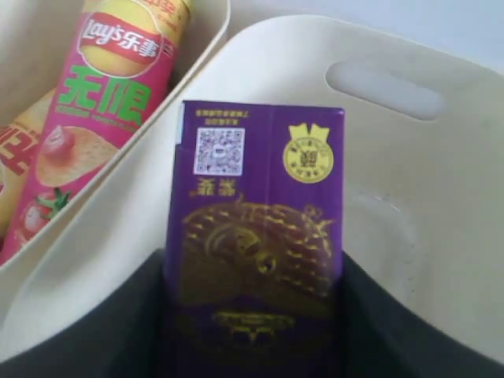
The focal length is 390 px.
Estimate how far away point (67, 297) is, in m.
0.166
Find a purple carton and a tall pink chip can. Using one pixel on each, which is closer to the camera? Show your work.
Purple carton: at (254, 256), depth ≈ 9.4 cm
Tall pink chip can: at (113, 84), depth ≈ 23.4 cm
Comparison: 9.4 < 23.4
Closer to the camera: purple carton
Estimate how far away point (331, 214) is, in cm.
9.6
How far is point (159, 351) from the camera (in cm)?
6.6
